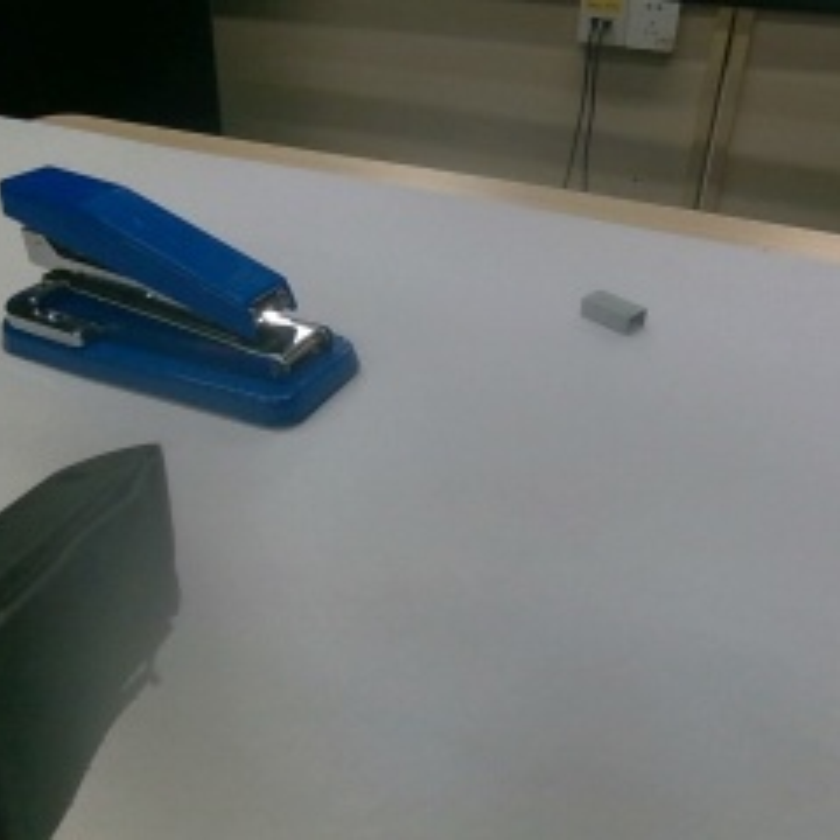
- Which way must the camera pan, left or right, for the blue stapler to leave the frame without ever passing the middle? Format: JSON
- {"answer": "right"}
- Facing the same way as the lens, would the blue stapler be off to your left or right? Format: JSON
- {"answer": "left"}
